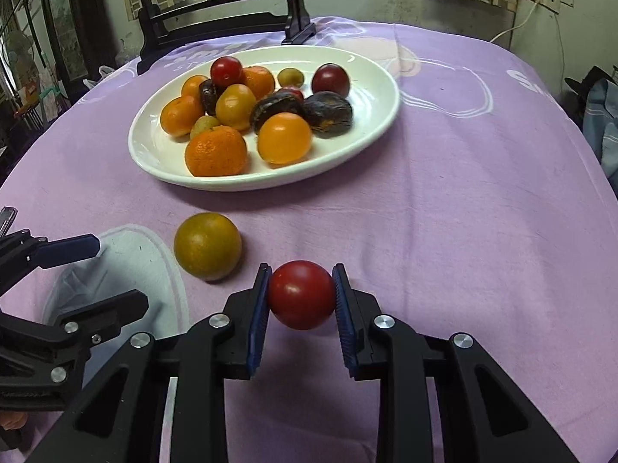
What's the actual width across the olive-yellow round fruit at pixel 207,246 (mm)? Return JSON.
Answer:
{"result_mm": 38}
